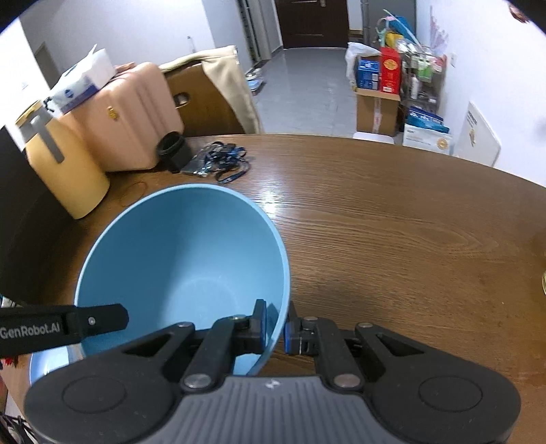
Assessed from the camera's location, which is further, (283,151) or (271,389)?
(283,151)

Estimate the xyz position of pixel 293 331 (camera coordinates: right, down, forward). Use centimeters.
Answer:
(0.8, 3.4, 9.9)

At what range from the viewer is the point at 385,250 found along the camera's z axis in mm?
326

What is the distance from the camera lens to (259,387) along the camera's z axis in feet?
0.176

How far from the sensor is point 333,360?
66mm

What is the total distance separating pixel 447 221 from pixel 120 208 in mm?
633

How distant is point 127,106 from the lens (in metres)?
0.379

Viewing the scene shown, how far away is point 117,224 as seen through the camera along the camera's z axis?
15.3 centimetres

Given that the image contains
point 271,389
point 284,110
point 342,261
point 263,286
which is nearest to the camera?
point 271,389

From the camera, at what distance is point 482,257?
0.287 m

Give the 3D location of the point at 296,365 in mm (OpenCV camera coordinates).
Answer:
(25, 135, 265)

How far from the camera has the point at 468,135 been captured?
90.1 cm

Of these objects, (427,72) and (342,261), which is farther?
(427,72)

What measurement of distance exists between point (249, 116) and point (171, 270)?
595mm

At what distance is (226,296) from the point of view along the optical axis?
0.584ft

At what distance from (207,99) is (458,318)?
74.9cm

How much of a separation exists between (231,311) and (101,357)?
12.1 centimetres

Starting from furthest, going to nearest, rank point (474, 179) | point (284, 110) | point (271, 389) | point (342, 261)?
point (284, 110) → point (474, 179) → point (342, 261) → point (271, 389)

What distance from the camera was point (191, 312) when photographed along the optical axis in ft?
0.589

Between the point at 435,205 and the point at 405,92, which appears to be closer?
the point at 435,205

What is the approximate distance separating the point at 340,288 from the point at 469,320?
187 mm

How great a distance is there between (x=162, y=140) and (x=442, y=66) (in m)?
1.780

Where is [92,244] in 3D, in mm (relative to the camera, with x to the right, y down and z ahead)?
(-387, -6, 441)
